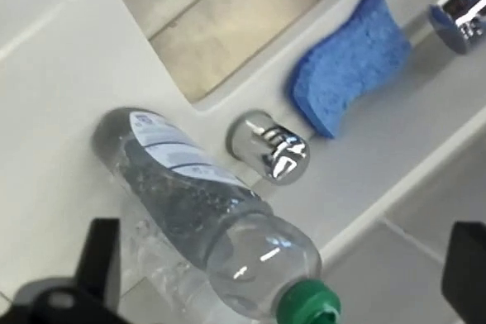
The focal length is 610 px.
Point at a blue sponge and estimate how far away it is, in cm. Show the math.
Position in the image: (354, 59)
Endpoints: (302, 112), (393, 21)
Span in the image = sqrt((393 - 302)^2 + (112 - 21)^2) = 129 px
True span: about 10.5 cm
Depth = focal length * true span / span in the image = 610 * 10.5 / 129 = 49.7 cm
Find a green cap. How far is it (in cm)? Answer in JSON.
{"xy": [310, 303], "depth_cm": 28.1}
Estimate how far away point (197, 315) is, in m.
0.39
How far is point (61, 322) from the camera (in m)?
0.11
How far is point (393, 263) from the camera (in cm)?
42.9
